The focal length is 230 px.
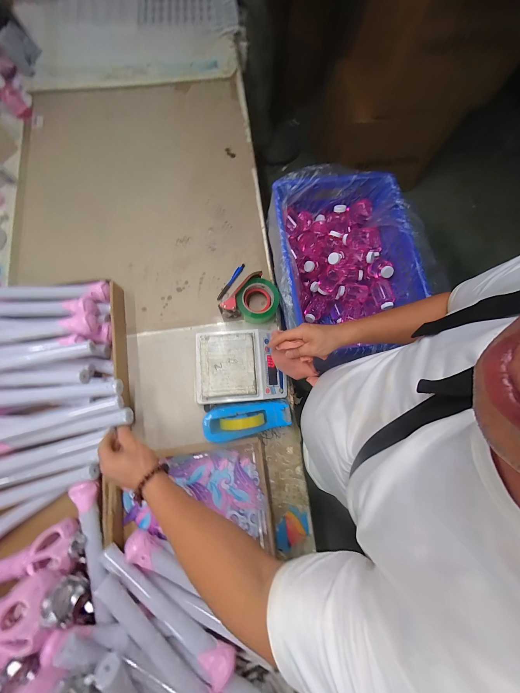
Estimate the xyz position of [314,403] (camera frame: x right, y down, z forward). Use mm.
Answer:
(99, 104, 422)

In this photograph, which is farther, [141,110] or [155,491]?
[141,110]

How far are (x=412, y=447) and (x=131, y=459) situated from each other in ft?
1.259

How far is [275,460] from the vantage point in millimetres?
576

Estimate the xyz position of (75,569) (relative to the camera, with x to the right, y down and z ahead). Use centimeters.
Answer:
(-36.9, 44.6, 46.4)

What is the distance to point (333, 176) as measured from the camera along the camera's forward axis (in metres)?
0.639

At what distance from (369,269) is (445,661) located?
789mm

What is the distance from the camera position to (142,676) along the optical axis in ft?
1.282

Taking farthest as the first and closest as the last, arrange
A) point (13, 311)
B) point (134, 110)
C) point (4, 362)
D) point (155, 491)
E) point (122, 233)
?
point (134, 110)
point (122, 233)
point (13, 311)
point (4, 362)
point (155, 491)

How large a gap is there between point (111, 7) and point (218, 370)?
4.641 feet

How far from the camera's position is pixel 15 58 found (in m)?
0.817

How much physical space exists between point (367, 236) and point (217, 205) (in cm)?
46.9

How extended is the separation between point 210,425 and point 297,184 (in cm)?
66.6

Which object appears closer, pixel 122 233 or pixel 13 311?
pixel 13 311

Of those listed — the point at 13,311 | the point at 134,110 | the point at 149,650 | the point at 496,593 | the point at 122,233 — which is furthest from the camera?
the point at 134,110

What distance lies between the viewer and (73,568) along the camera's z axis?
46.1 centimetres

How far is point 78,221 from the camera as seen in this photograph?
775 millimetres

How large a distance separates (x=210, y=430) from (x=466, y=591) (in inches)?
17.00

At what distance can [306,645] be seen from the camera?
187 mm

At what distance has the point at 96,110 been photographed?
32.32 inches

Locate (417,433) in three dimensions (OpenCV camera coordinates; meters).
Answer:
(0.135, 0.075, 0.199)

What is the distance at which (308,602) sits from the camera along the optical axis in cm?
19.9

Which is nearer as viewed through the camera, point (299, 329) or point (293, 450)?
point (299, 329)
